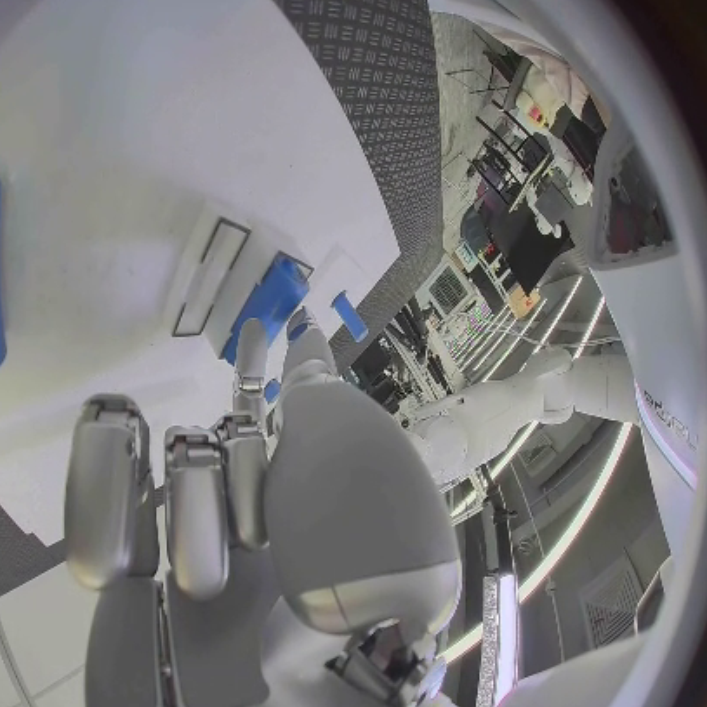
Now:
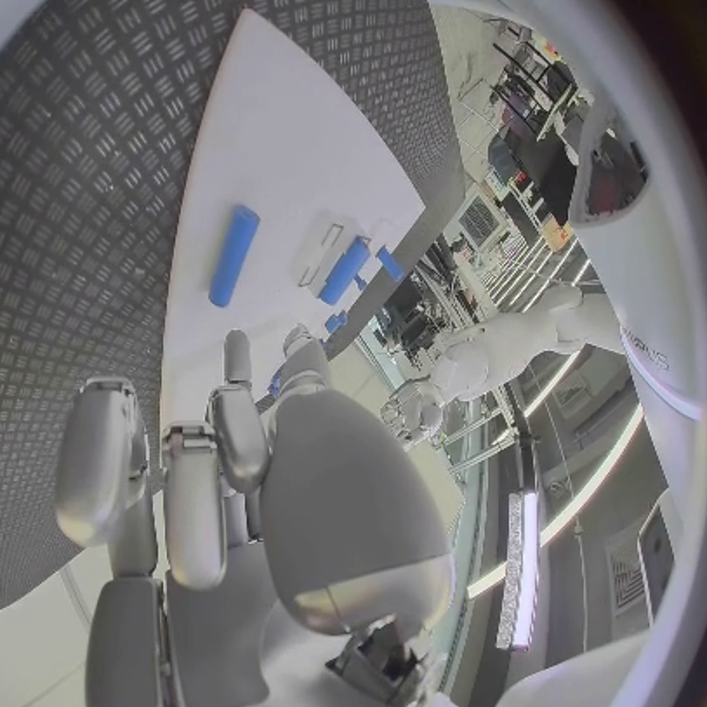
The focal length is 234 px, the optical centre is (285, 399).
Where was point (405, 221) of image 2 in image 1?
[376, 268]
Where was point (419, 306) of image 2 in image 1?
[386, 370]
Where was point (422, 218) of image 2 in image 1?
[396, 269]
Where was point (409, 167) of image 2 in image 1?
[382, 181]
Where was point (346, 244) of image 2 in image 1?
[269, 272]
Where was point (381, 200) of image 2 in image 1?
[339, 220]
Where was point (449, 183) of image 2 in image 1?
[429, 230]
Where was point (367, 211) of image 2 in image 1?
[315, 230]
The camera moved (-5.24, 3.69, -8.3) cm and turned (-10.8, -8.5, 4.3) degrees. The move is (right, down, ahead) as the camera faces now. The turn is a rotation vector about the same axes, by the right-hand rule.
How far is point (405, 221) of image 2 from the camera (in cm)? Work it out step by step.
Same point in image 1: (376, 268)
Lens distortion: too large to triangulate
Depth ≈ 29.0 cm
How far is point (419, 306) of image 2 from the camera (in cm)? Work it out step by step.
Same point in image 1: (386, 370)
Lens distortion: too large to triangulate
Depth ≈ 157.0 cm
